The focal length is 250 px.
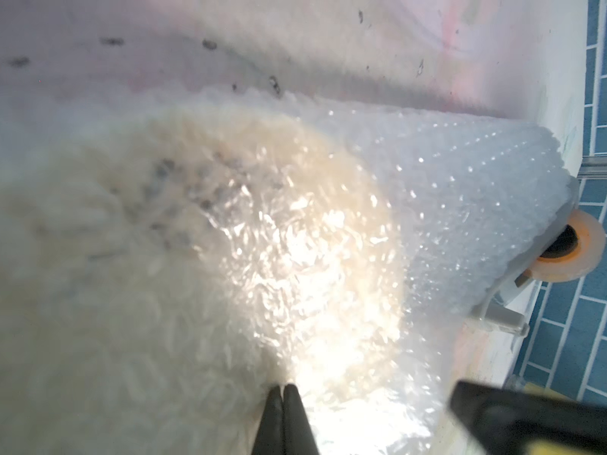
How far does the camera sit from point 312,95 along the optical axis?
8.7 centimetres

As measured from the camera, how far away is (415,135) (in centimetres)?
12.1

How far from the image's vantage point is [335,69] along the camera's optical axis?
0.300 feet

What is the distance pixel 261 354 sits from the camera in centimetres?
8.4

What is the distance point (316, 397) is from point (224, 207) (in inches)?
3.28

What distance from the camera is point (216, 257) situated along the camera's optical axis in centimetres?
7.1

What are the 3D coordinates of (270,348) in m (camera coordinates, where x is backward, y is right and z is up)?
(-0.086, -0.012, -0.039)

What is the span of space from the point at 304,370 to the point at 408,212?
7.8cm

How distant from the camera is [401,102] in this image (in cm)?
11.9

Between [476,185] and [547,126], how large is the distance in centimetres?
24.0

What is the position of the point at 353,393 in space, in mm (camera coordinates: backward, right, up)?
(-118, 23, -72)

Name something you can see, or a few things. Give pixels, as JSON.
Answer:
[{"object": "dinner plate", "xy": [163, 256]}]

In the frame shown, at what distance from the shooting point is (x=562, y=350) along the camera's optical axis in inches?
21.67

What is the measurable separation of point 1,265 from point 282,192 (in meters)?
0.066

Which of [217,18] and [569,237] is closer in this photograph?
[217,18]

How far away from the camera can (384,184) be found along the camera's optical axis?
0.108m

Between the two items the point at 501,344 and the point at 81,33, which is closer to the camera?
the point at 81,33

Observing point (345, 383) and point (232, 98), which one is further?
point (345, 383)
